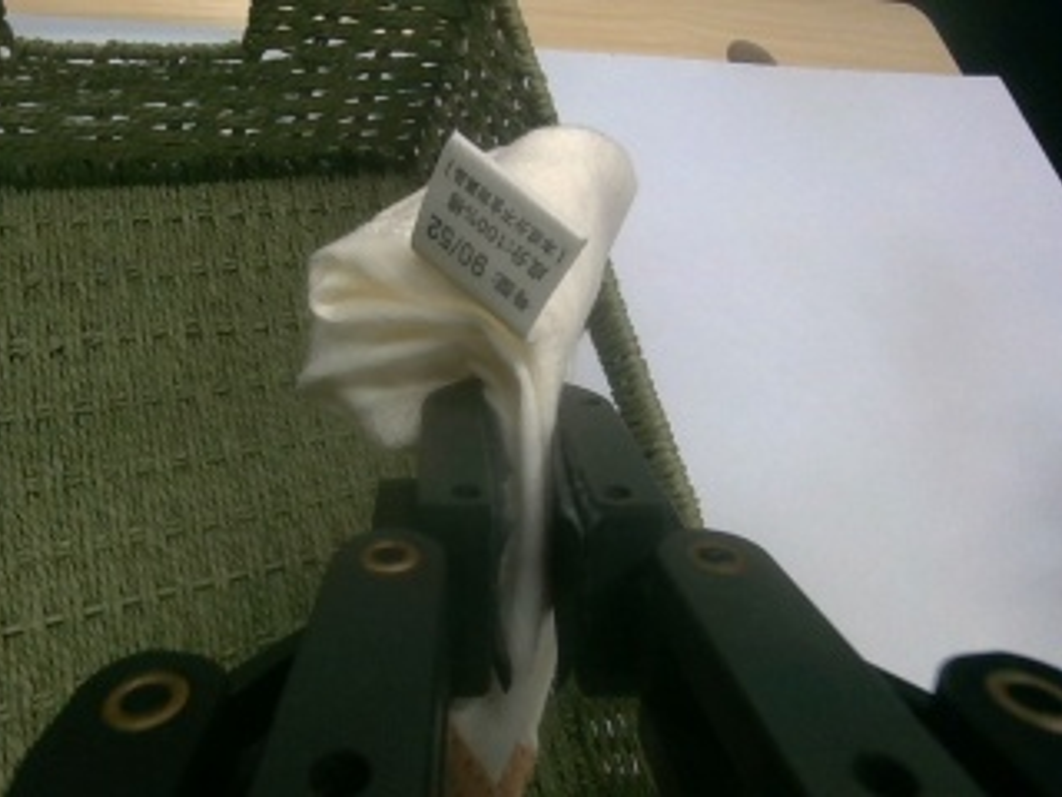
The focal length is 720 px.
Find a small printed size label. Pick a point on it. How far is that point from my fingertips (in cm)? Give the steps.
Where the fingertips would meet: at (503, 446), depth: about 11.4 cm
Small printed size label: at (486, 234), depth: about 9.2 cm
Ahead = object depth - fingertip depth = 9.2 - 11.4 = -2.2 cm
Right of the fingertips: about -0.4 cm
Down from the fingertips: about -2.8 cm
Distance = sqrt(ahead^2 + right^2 + down^2) = sqrt((-2.2)^2 + (-0.4)^2 + (-2.8)^2) = 3.6 cm
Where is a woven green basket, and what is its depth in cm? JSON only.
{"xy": [58, 489], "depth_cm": 25.4}
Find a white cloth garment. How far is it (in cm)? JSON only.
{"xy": [409, 337], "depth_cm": 10.5}
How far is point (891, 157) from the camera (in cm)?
50.8
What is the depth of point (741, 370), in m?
0.39
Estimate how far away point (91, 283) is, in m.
0.28
